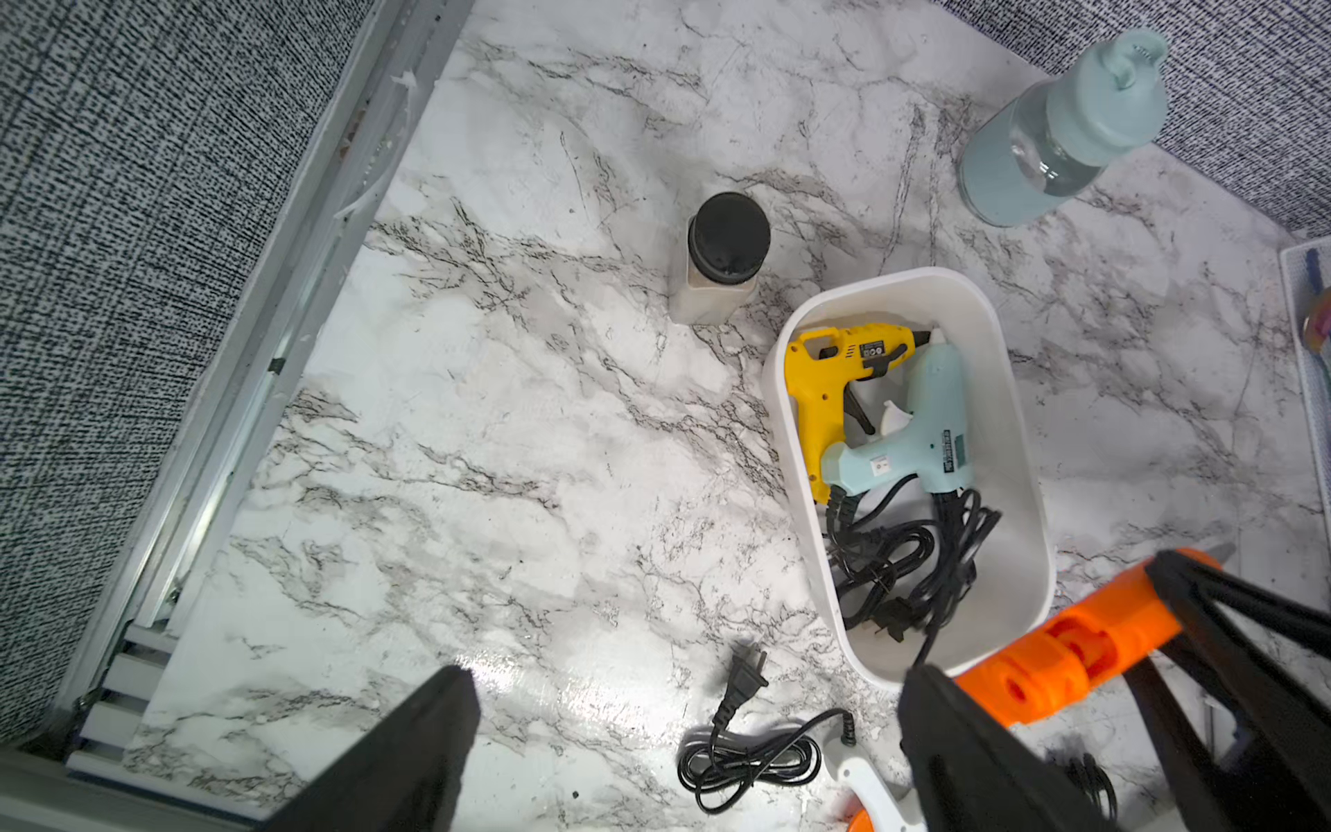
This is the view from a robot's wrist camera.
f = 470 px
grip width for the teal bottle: 6.8 centimetres
